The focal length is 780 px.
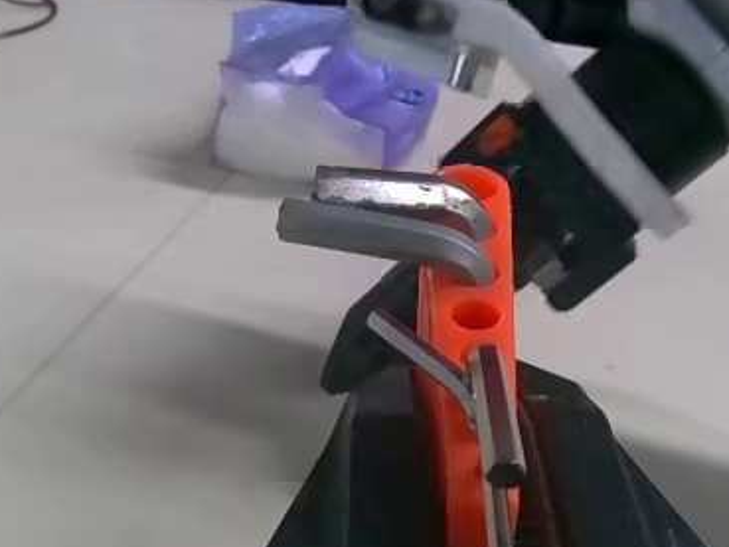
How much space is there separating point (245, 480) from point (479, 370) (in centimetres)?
17.6

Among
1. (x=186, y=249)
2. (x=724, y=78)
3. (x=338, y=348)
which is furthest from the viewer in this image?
(x=186, y=249)

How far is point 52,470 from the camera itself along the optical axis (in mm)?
234

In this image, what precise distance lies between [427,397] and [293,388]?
0.645 feet

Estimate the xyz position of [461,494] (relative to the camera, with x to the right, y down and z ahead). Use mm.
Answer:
(9, 20, 68)

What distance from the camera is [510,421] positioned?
0.218 ft

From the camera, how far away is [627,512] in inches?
2.57

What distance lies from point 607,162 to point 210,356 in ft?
0.510

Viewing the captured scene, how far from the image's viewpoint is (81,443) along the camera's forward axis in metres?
0.244

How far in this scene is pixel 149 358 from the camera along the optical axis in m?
0.282

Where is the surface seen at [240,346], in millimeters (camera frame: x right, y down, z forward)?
(-46, 27, 290)

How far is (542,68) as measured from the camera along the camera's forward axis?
0.205 meters

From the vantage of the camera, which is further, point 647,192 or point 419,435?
point 647,192

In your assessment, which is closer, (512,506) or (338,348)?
(512,506)

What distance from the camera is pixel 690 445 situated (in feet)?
0.847

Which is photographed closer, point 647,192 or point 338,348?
point 647,192

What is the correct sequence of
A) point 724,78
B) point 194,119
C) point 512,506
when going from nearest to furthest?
1. point 512,506
2. point 724,78
3. point 194,119

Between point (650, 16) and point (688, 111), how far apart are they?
1.03 inches

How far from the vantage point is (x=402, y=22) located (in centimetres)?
20.2

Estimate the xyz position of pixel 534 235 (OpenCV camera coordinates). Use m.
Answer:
(0.048, -0.011, 0.222)

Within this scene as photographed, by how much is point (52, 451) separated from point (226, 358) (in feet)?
0.224

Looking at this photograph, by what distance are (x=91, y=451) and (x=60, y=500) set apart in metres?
0.021

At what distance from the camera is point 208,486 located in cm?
23.2
